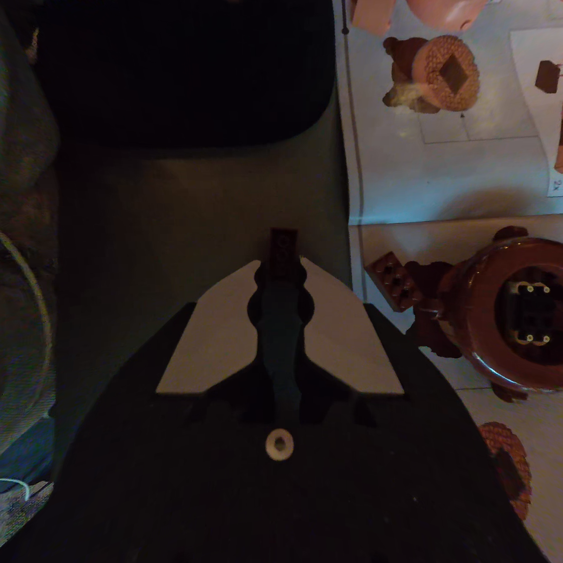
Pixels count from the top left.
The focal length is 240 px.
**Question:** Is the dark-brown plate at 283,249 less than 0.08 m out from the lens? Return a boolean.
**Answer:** False

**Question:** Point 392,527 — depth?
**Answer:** 0.039 m.

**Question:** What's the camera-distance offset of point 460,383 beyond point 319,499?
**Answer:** 0.095 m.

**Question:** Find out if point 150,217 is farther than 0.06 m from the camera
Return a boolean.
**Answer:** True

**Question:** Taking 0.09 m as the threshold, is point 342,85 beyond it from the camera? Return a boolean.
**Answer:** True

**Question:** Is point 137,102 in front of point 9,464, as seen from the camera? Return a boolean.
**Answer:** True

